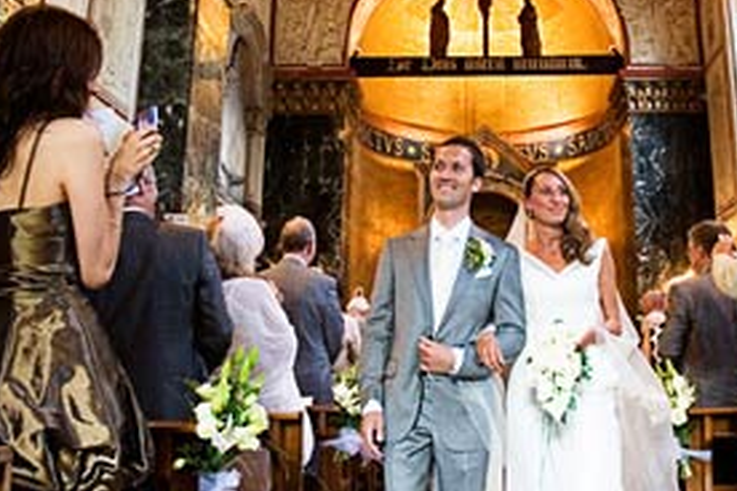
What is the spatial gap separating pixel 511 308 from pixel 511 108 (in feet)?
42.9

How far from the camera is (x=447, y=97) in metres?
15.3

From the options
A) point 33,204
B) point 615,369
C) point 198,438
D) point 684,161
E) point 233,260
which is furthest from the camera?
point 684,161

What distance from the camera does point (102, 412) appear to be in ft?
5.39

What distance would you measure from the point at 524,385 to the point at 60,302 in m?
1.76

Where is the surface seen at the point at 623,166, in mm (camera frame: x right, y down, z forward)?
(3805, -1177, 11789)

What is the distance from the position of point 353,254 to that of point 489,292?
9.57m

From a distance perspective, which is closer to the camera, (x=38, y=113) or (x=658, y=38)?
(x=38, y=113)

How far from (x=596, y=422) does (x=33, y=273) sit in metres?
1.94

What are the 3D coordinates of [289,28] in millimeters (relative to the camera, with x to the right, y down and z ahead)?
(-1163, -3304, 12204)

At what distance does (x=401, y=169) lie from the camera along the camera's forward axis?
14.2 m

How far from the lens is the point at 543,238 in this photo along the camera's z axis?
3.10 meters

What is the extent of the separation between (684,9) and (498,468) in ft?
33.8

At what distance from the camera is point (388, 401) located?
2.82 metres

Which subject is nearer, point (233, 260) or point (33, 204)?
point (33, 204)

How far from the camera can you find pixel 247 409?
2.47 metres

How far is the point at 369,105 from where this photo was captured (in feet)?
47.2

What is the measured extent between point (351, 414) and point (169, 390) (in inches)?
88.7

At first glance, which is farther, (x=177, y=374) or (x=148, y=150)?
(x=177, y=374)

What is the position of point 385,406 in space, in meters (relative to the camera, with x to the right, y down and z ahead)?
(0.07, 0.54, 2.82)

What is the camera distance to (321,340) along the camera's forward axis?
480cm

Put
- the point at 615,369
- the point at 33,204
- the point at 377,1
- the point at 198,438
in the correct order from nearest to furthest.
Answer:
the point at 33,204, the point at 198,438, the point at 615,369, the point at 377,1

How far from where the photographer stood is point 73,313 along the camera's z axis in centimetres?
171
